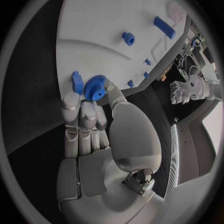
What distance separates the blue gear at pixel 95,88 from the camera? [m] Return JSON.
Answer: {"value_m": 0.121}
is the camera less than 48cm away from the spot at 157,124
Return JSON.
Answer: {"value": false}
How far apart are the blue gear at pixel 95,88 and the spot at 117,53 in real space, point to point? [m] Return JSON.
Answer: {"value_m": 0.070}
